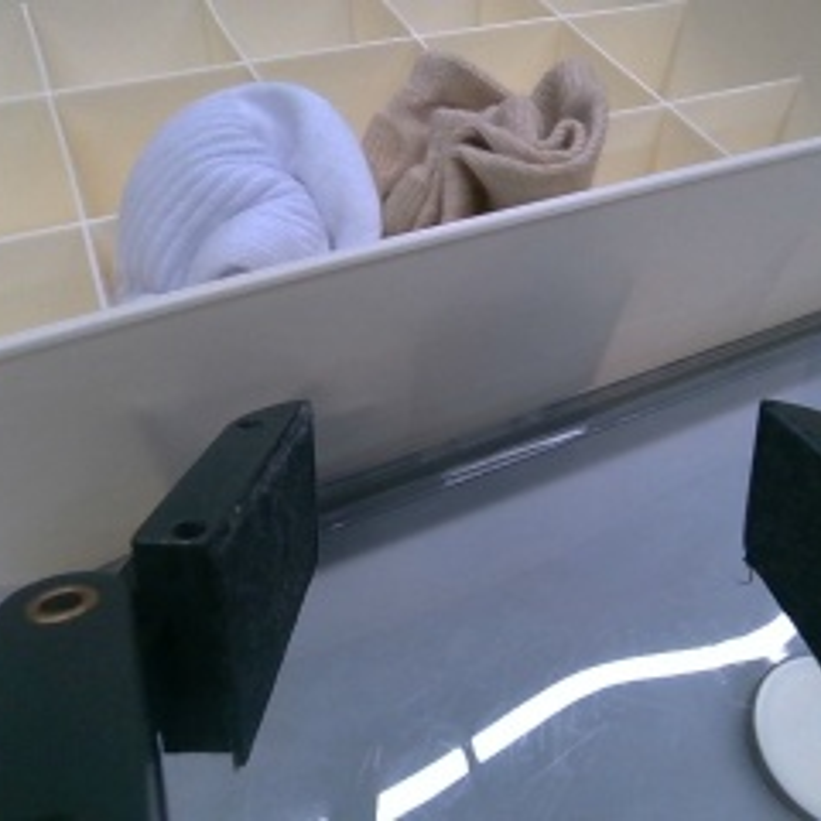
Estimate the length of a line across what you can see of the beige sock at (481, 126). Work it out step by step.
Real size ≈ 5.5 cm
Opposite edges: (369, 154), (605, 97)
Size in pixels = sqrt((605 - 369)^2 + (154 - 97)^2) = 243 px
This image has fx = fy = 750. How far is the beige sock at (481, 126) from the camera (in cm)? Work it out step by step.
Depth = focal length * real size / size in pixels = 750 * 5.5 / 243 = 17.0 cm
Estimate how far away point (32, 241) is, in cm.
16.9
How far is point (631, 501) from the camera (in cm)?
19.4
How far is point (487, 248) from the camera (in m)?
0.145
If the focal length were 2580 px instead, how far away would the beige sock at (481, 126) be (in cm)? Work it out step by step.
Depth = focal length * real size / size in pixels = 2580 * 5.5 / 243 = 58.4 cm
